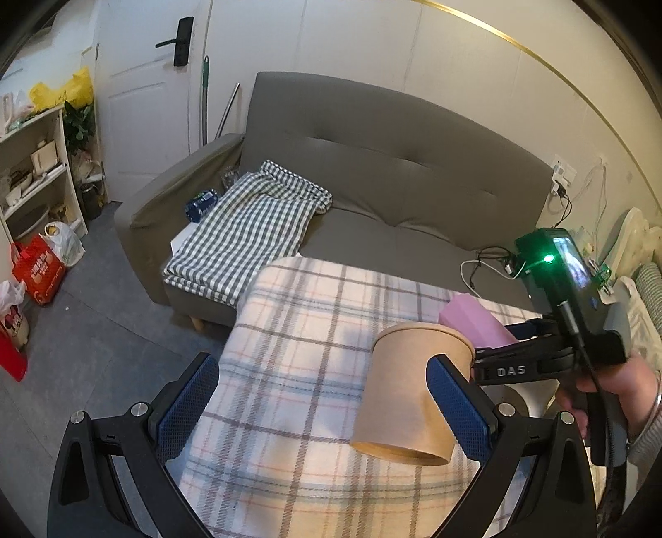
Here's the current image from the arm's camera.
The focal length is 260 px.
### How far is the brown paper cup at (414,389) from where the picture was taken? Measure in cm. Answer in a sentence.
Measured from the camera, the brown paper cup at (414,389) is 14 centimeters away.

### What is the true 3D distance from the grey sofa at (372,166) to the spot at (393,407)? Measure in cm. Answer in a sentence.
As the crow flies, the grey sofa at (372,166) to the spot at (393,407) is 78 centimeters.

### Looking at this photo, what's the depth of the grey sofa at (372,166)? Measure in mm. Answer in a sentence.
The distance from the camera to the grey sofa at (372,166) is 761 millimeters.

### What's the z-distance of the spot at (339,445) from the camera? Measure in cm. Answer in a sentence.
The spot at (339,445) lies at roughly 17 centimeters from the camera.

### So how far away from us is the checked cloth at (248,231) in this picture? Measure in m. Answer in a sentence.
The estimated depth of the checked cloth at (248,231) from the camera is 0.62 meters.

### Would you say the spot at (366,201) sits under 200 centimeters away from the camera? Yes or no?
Yes.

